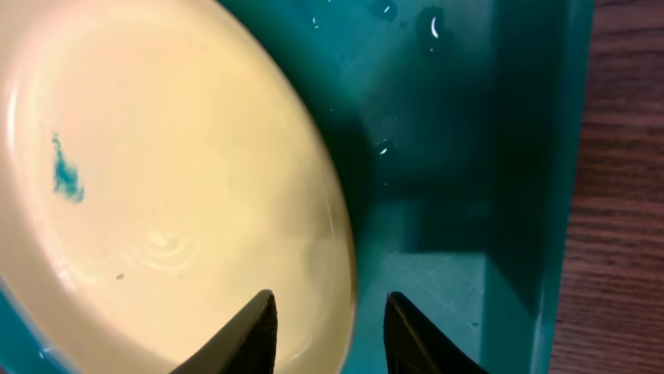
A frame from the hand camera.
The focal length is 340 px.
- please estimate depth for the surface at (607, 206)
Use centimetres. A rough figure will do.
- 9 centimetres
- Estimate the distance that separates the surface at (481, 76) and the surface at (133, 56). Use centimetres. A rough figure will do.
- 11 centimetres
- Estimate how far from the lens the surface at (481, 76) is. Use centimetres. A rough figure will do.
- 9 centimetres
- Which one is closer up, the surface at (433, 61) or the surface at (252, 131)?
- the surface at (433, 61)
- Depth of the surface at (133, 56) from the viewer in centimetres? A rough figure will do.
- 12 centimetres
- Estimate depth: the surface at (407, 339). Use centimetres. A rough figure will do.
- 7 centimetres
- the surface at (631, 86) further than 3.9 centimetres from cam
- yes
